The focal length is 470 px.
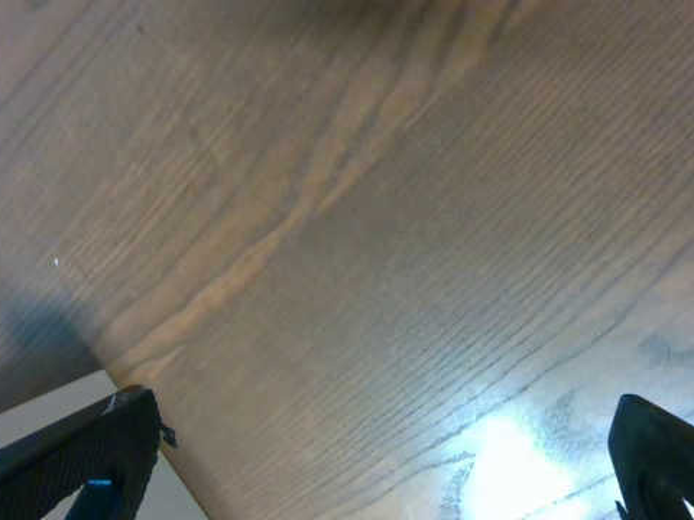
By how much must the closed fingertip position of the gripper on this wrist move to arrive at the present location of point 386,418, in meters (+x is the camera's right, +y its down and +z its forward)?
(0.020, 0.069, 0.210)

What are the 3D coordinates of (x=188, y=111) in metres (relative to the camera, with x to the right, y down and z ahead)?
(-0.105, -0.099, 0.321)

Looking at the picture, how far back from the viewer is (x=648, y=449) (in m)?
0.077

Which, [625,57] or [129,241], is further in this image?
[129,241]

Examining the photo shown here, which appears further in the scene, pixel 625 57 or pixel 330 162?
pixel 330 162

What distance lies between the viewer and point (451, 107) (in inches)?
10.56

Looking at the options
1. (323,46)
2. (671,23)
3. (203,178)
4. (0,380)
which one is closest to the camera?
(671,23)

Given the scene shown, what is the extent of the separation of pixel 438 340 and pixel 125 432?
0.222 metres

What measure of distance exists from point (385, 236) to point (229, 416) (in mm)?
174

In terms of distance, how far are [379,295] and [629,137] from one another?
0.550ft

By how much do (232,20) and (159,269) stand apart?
175 mm

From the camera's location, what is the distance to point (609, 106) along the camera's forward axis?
0.242m

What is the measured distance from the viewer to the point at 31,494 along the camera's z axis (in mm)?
69

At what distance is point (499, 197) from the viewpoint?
0.266 meters

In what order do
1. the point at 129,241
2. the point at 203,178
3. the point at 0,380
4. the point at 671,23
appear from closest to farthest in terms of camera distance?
1. the point at 671,23
2. the point at 203,178
3. the point at 129,241
4. the point at 0,380

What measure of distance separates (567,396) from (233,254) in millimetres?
230

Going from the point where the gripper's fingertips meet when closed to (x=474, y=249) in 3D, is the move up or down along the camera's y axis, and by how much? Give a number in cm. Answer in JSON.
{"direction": "up", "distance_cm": 4.1}

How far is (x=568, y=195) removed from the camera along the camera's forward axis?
25.4 cm

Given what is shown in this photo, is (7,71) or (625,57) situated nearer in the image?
(625,57)

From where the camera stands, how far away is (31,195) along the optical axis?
1.218ft

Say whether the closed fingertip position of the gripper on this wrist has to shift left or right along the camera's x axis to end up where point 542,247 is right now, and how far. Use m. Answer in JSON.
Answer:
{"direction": "right", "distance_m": 0.106}

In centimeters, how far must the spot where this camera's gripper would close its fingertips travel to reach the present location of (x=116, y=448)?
4.8

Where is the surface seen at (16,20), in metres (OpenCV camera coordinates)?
(-0.239, -0.174, 0.354)

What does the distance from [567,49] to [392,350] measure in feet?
0.660

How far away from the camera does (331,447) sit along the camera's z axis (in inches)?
12.60

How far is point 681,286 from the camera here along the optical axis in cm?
24.2

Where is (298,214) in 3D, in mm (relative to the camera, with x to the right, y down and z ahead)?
(-31, -29, 306)
